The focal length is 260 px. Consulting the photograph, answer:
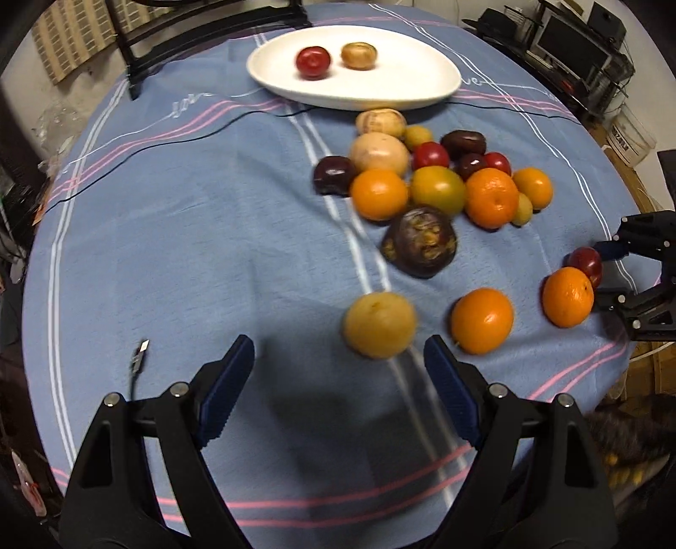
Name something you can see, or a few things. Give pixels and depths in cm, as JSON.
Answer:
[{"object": "yellow fruit", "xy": [379, 324], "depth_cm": 12.6}]

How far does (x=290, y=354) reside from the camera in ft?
0.464

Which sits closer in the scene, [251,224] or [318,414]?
[318,414]

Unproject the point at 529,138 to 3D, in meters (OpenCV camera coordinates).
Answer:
(0.242, -0.163, 0.230)

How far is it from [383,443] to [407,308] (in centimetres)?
8.0

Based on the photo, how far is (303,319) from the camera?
0.150m

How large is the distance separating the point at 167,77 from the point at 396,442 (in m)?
0.562

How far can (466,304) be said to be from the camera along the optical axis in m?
0.137

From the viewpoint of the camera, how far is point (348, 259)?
6.51 inches

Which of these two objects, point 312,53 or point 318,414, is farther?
point 312,53

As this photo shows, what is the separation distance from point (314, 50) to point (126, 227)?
26.6 cm

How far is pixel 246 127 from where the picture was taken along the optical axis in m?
0.212

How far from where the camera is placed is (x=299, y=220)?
17.5 cm

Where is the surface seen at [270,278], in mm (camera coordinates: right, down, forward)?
(-42, 7, 160)

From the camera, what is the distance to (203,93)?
0.236 m

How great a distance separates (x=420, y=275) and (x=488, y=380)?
0.274ft

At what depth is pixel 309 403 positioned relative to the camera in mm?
131
